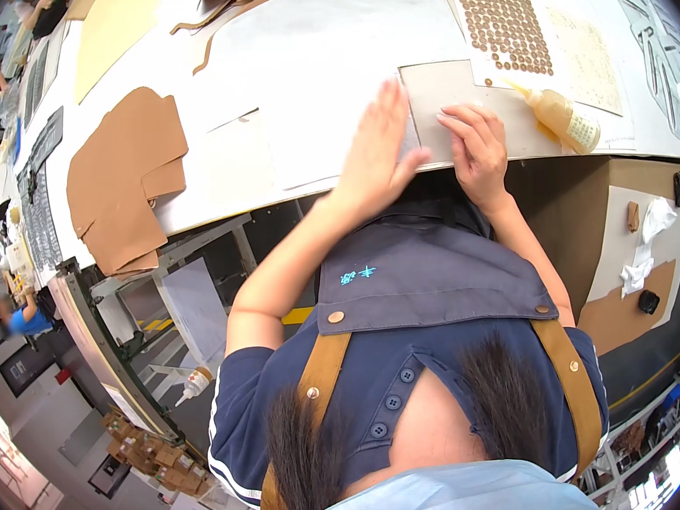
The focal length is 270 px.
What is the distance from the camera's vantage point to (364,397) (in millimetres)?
188

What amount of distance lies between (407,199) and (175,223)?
421 mm

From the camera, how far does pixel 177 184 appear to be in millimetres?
385

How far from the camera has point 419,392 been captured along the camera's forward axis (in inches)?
7.34

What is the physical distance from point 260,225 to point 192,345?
0.663m

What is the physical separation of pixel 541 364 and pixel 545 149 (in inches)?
11.80

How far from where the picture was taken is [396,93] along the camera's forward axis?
260mm

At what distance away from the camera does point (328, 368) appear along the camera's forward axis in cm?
21.2

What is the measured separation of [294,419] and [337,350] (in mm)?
70

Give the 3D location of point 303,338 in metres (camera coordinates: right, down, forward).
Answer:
(-0.035, 0.081, 0.250)

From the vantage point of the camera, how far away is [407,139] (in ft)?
1.054

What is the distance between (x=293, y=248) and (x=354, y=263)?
0.081 metres

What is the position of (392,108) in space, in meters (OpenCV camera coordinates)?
(0.059, -0.163, 0.265)

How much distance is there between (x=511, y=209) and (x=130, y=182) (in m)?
0.638

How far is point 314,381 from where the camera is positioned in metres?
0.208

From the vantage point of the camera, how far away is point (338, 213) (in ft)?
0.975

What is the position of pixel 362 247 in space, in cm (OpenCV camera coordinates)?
(2.8, -0.9, 33.1)

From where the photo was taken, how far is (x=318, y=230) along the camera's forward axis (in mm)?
311
